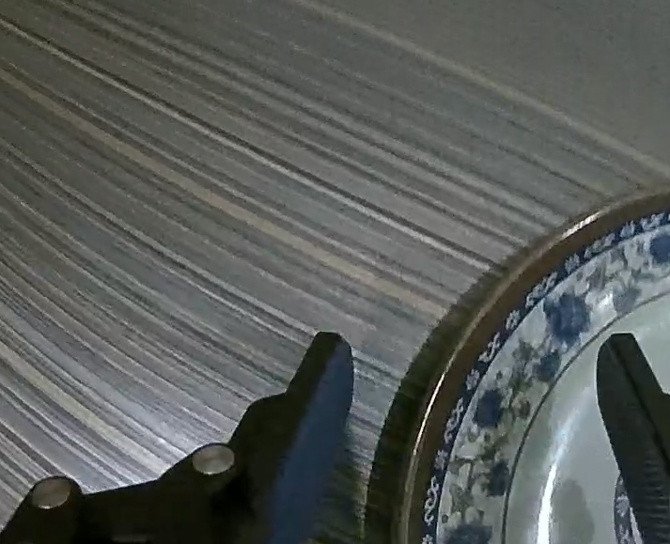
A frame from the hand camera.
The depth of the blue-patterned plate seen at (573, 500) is 139 millimetres.
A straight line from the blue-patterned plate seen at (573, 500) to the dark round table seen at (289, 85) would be 151 millimetres long.
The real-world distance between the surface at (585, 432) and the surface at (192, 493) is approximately 110 millimetres.
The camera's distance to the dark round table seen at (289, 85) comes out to 182 millimetres.
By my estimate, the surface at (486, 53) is 185 millimetres from the camera.
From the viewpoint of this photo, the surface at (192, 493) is 78 millimetres away.
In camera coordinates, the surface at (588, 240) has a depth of 143 millimetres.
